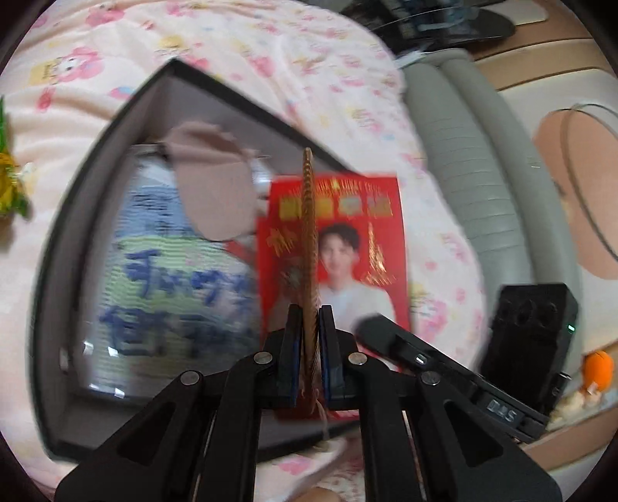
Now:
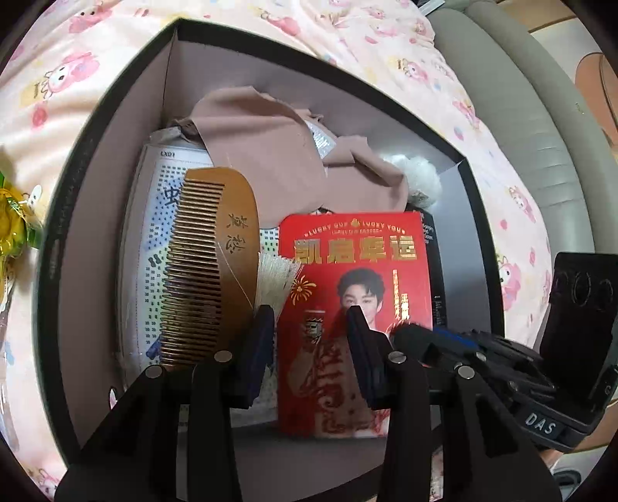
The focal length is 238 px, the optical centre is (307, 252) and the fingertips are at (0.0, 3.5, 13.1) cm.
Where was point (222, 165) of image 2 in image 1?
[181, 184]
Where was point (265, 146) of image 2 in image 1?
[216, 176]
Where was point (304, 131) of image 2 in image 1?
[248, 169]
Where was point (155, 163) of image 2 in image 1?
[131, 170]
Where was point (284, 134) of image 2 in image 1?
[232, 169]
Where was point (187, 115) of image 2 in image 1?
[163, 137]
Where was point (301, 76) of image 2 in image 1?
[255, 123]
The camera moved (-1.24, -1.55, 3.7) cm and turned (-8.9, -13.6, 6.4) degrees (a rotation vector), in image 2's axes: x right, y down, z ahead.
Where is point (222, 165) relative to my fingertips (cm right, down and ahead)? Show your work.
In image 1: (181, 184)
Lens distortion: too large to triangulate
Estimated depth ~ 13.1 cm
Right of the camera ~ -5.1 cm
Down from the camera ~ -5.2 cm
From the fingertips = (right, down, depth) - fingertips = (-5.1, -5.2, 13.1) - (0.0, 3.5, 13.1) = (-5.1, -8.7, 0.0) cm
Would the fingertips close on that exact spot? no
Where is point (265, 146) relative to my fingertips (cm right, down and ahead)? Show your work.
In image 1: (216, 176)
Lens distortion: small
Without the rotation = (216, 176) rotated by (8.9, 13.6, -6.4) degrees = (263, 147)
Parallax in x = 263 - 265 = -2 px, too small to triangulate
Estimated depth ~ 14.0 cm
Right of the camera ~ -2.7 cm
Down from the camera ~ -6.7 cm
From the fingertips = (right, down, depth) - fingertips = (-2.7, -6.7, 14.0) - (0.0, 3.5, 13.1) = (-2.7, -10.2, 0.9) cm
Would the fingertips close on that exact spot? no
